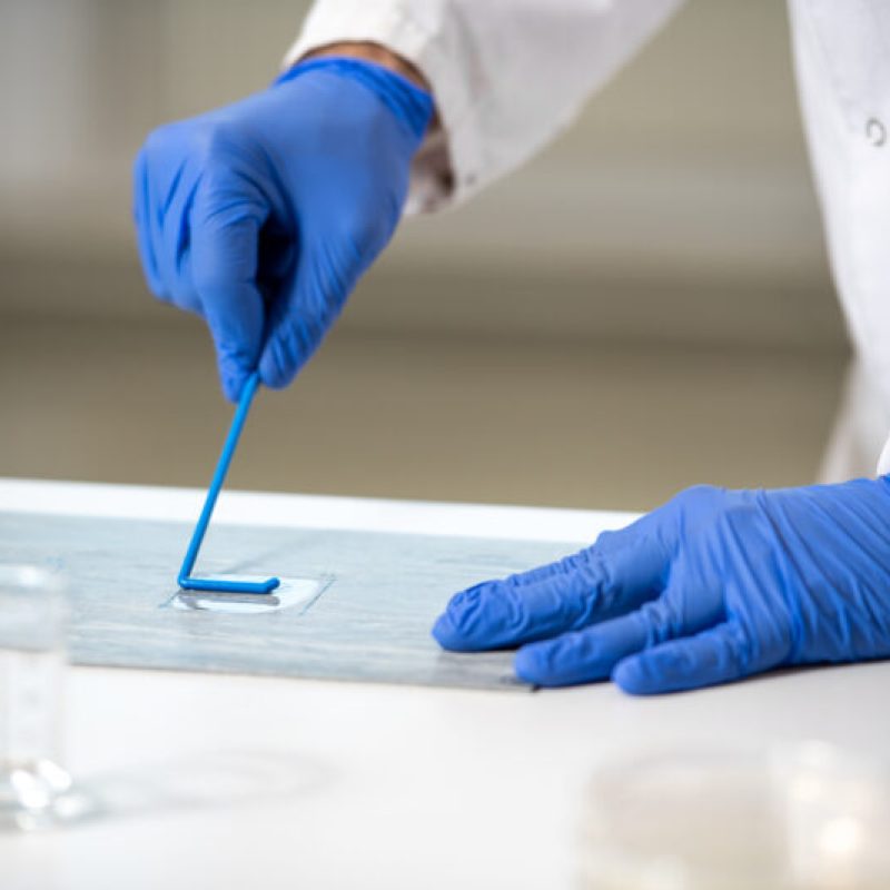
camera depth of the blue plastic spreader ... 92.8 cm
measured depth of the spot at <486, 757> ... 73.2 cm
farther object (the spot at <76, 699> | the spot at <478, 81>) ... the spot at <478, 81>
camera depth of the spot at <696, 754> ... 59.2 cm
